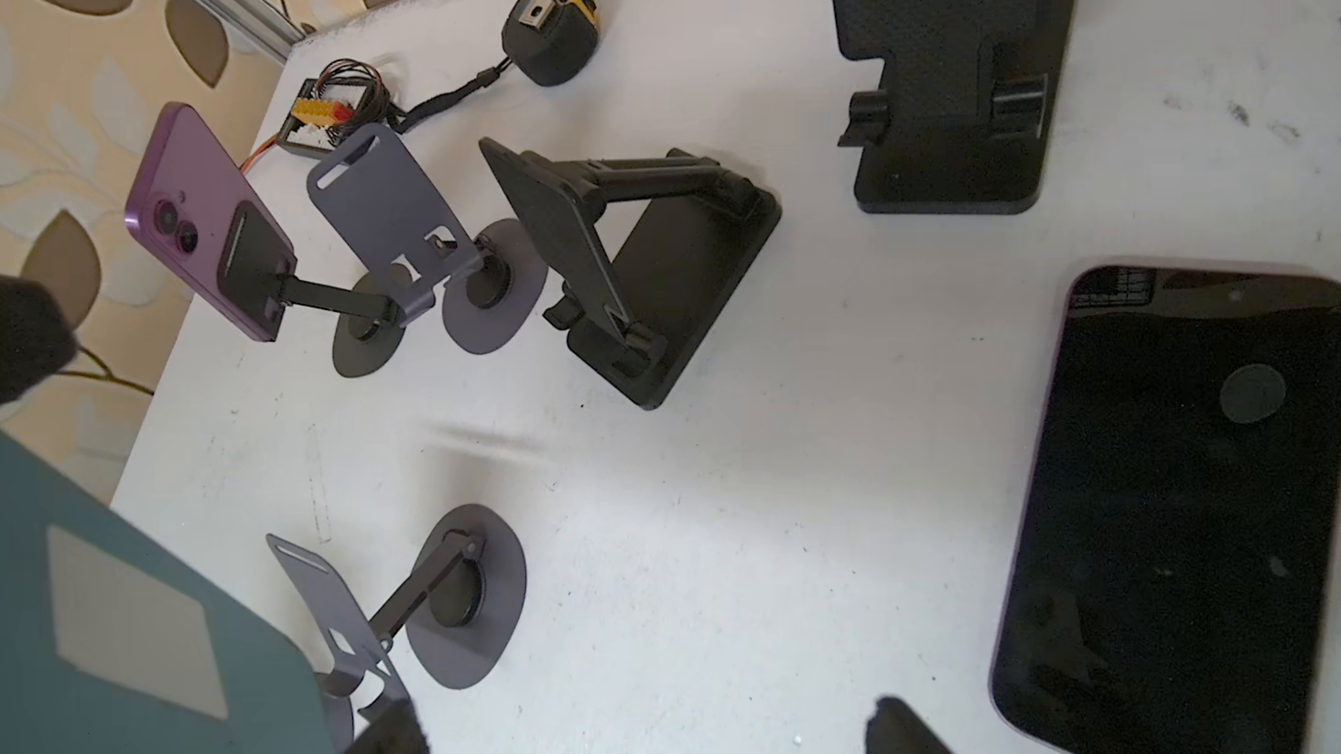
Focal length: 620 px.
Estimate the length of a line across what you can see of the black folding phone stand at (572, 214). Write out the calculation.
Physical size ≈ 12.1 cm
Opposite edges: (486, 159), (720, 310)
Apparent size = sqrt((720 - 486)^2 + (310 - 159)^2) = 278 px
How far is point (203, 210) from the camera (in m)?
0.329
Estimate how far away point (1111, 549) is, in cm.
19.0
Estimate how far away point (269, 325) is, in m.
0.406
